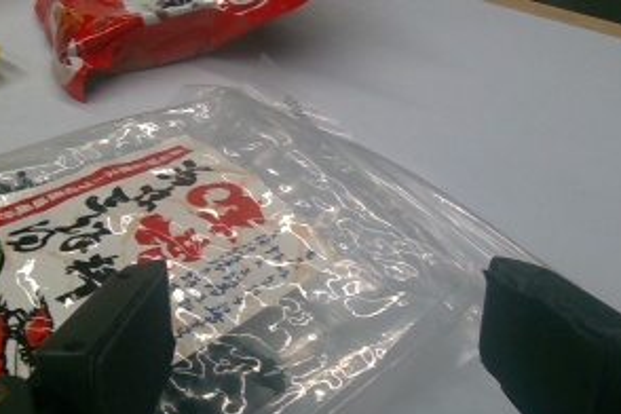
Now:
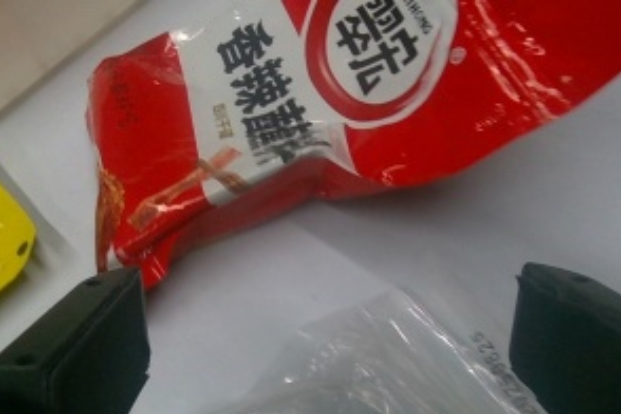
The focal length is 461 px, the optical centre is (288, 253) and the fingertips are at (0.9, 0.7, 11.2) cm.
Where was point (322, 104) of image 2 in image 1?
out of view
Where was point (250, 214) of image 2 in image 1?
[166, 48]
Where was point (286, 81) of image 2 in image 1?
out of view
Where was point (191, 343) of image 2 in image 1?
[122, 111]
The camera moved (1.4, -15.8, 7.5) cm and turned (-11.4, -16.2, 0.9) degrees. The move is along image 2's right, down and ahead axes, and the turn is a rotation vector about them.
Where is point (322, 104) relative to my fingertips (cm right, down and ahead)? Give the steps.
Same point in image 1: out of view, so can't triangulate
Depth by eye ≈ 17.6 cm
Right of the camera = (x − centre x) × depth ÷ focal length = (322 − 288) × 17.6 ÷ 461 = 1.3 cm
Down from the camera = (y − centre y) × depth ÷ focal length = (104 − 253) × 17.6 ÷ 461 = -5.7 cm
From the fingertips = (right, down, depth) − fingertips = (1.3, -5.7, 17.6) − (0.9, 0.7, 11.2) = (0.4, -6.4, 6.4) cm
Between the fingers? no
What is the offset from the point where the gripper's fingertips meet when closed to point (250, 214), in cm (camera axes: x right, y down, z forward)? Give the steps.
Same point in image 1: (166, 48)
Lens distortion: small
Without the rotation = (166, 48) rotated by (11.4, 16.2, -0.9) degrees = (289, -63)
Parallax in y = -63 − 214 = -277 px
Pixels from centre = -63 − 253 = -316 px
Depth = (focal length × move down − pixels from centre × move ahead) ÷ parallax = (461 × (-15.8) − (-316) × 7.5) ÷ (-277) = (-7283.8 − (-2370)) ÷ (-277) = -4913.8 ÷ (-277) = 17.7 cm
Right of the camera = (x − centre x) × depth ÷ focal length = (250 − 288) × 17.7 ÷ 461 = -1.5 cm
Down from the camera = (y − centre y) × depth ÷ focal length = (214 − 253) × 17.7 ÷ 461 = -1.5 cm
From the fingertips = (right, down, depth) − fingertips = (-1.5, -1.5, 17.7) − (0.9, 0.7, 11.2) = (-2.4, -2.2, 6.5) cm
Between the fingers? no
